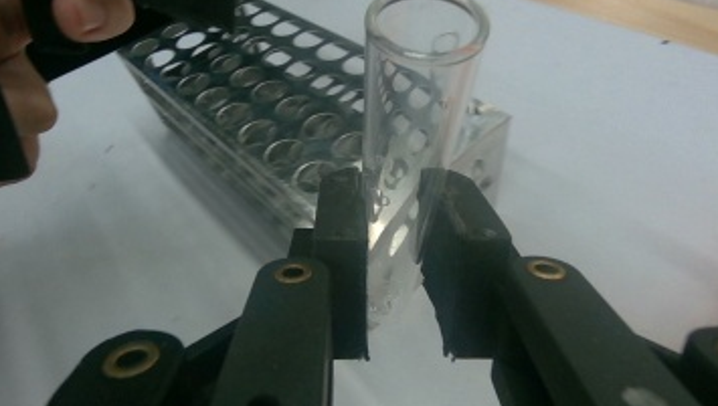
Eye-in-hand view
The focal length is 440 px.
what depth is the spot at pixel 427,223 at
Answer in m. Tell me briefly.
From where the picture was taken, the spot at pixel 427,223 is about 0.088 meters away.

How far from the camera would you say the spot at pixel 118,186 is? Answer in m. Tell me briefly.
The distance between the lens and the spot at pixel 118,186 is 0.319 meters.

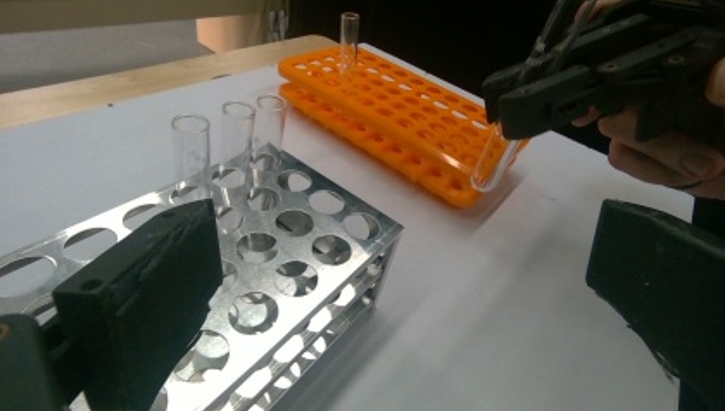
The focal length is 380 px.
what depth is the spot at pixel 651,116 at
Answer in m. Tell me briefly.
From where the picture was taken, the spot at pixel 651,116 is about 0.174 meters away.

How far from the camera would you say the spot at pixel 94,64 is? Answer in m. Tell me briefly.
The distance between the lens and the spot at pixel 94,64 is 1.736 meters.

